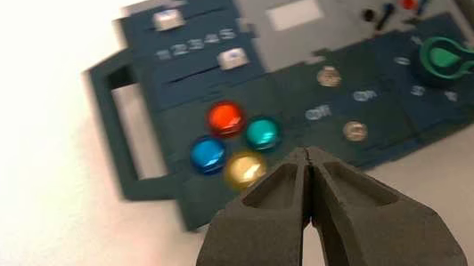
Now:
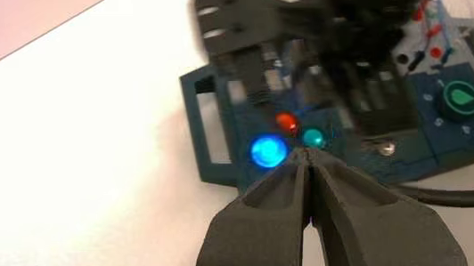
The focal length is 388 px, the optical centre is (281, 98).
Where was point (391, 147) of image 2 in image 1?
[362, 130]
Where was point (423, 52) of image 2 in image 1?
[393, 5]
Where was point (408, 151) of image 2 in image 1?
[383, 132]
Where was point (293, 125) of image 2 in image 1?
[237, 118]
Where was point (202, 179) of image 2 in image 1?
[129, 198]
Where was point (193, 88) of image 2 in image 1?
[106, 83]
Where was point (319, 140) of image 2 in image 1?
[270, 133]
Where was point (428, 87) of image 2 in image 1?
[401, 48]
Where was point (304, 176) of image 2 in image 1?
on the gripper
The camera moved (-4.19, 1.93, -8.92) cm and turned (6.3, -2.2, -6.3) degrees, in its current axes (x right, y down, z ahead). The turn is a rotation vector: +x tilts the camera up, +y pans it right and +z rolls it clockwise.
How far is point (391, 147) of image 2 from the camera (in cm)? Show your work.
Match in image 1: (362, 130)
Lens distortion: small
Without the rotation = (362, 130) rotated by (-6.3, 2.2, 6.3) degrees = (373, 184)
Shift in y = 184 − 147 = 37 px
Pixels from centre = 184 − 98 = 86 px
Depth = (focal length × move down − pixels from centre × move ahead) ÷ shift = (388 × 1.93 − 86 × (-8.92)) ÷ 37 = (748.84 − (-767.12)) ÷ 37 = 1515.96 ÷ 37 = 41.0 cm
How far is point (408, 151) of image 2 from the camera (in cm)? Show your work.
Match in image 1: (383, 132)
Lens distortion: small
Without the rotation = (383, 132) rotated by (-6.3, 2.2, 6.3) degrees = (394, 188)
Shift in y = 188 − 151 = 37 px
Pixels from centre = 188 − 98 = 90 px
Depth = (focal length × move down − pixels from centre × move ahead) ÷ shift = (388 × 1.93 − 90 × (-8.92)) ÷ 37 = (748.84 − (-802.8)) ÷ 37 = 1551.64 ÷ 37 = 41.9 cm
